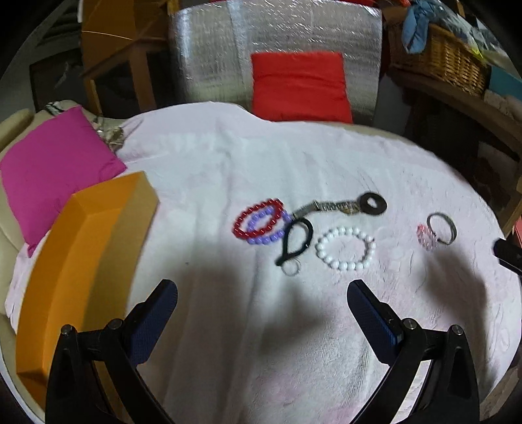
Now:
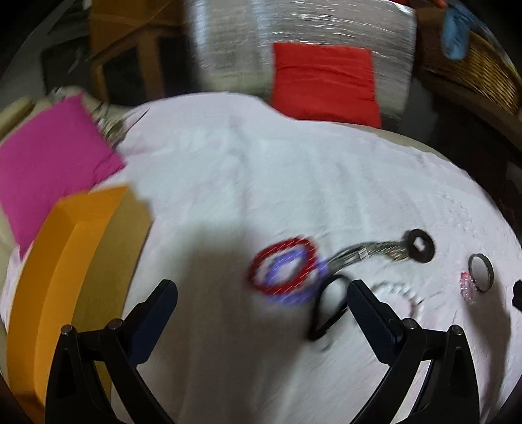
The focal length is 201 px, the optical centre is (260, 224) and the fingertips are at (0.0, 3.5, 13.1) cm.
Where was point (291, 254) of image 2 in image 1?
[264, 212]
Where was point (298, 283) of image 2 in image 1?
[270, 228]
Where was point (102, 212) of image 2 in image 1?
[116, 198]
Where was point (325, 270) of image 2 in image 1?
[290, 219]
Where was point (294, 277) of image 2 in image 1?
[267, 225]
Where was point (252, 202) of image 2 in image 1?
[235, 182]
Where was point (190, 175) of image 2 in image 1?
[185, 170]
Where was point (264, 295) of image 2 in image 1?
[245, 239]
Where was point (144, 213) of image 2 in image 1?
[153, 196]
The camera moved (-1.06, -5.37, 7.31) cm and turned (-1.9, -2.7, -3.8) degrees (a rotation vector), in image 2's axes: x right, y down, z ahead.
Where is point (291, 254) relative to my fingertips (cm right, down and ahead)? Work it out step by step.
In image 1: (264, 212)
Lens distortion: small
With the camera's turn undone = (264, 212) rotated by (1.9, 2.7, 3.8) degrees = (275, 206)
Shift in y = 206 - 254 = -48 px
Pixels from centre = 206 - 224 = -18 px
Depth = (focal length * move down - pixels from centre * move ahead) / shift = (201 * (-5.37) - (-18) * 7.31) / (-48) = (-1079.37 - (-131.58)) / (-48) = -947.79 / (-48) = 19.7 cm
Right of the camera: about 3.1 cm
Down from the camera: about 3.1 cm
From the fingertips = (right, down, depth) - fingertips = (3.1, 3.1, 19.7) - (0.0, 3.5, 13.1) = (3.1, -0.4, 6.6) cm
If I closed now, would that point be between the fingertips? no
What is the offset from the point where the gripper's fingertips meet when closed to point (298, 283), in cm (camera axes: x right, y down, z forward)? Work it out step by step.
In image 1: (270, 228)
Lens distortion: small
With the camera's turn undone = (270, 228) rotated by (1.9, 2.7, 3.8) degrees = (279, 222)
Shift in y = 222 - 283 = -61 px
Pixels from centre = 222 - 224 = -2 px
Depth = (focal length * move down - pixels from centre * move ahead) / shift = (201 * (-5.37) - (-2) * 7.31) / (-61) = (-1079.37 - (-14.62)) / (-61) = -1064.75 / (-61) = 17.5 cm
Right of the camera: about 3.4 cm
Down from the camera: about 5.4 cm
From the fingertips = (right, down, depth) - fingertips = (3.4, 5.4, 17.5) - (0.0, 3.5, 13.1) = (3.4, 1.9, 4.4) cm
If I closed now, would that point be between the fingertips? no
